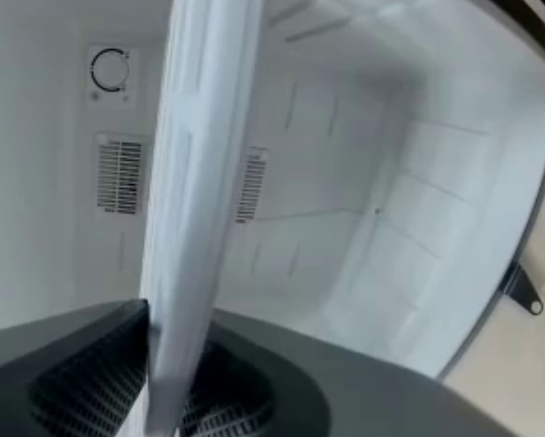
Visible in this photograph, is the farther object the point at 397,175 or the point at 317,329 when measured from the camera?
the point at 317,329

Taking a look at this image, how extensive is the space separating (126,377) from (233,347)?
4.3 centimetres

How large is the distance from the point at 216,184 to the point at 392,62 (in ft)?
0.95

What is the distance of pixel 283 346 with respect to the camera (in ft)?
0.28

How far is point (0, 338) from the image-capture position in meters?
0.05

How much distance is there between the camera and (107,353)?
72 mm

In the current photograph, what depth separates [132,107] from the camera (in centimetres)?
25.8

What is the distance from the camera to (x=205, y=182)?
0.06 meters

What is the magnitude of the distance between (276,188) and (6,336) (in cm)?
33.4

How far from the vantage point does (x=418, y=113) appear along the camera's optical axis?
1.129ft

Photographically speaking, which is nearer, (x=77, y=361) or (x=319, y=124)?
(x=77, y=361)

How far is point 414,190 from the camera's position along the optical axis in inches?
14.05

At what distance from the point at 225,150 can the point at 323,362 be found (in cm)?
6.2

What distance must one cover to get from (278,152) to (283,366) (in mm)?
299

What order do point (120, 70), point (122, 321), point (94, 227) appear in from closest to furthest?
point (122, 321), point (120, 70), point (94, 227)

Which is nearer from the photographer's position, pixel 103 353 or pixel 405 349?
pixel 103 353

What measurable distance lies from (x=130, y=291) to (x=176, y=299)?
1.126 ft

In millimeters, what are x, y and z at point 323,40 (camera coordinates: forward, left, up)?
(225, -52, 148)

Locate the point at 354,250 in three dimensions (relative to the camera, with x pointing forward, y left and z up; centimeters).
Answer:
(44.5, -12.2, -4.8)

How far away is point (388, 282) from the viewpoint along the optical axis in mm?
387

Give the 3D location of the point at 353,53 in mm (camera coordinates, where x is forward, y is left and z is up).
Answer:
(253, -85, 150)

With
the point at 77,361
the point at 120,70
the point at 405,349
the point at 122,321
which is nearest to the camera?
the point at 77,361

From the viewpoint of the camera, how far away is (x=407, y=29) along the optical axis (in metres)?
0.18
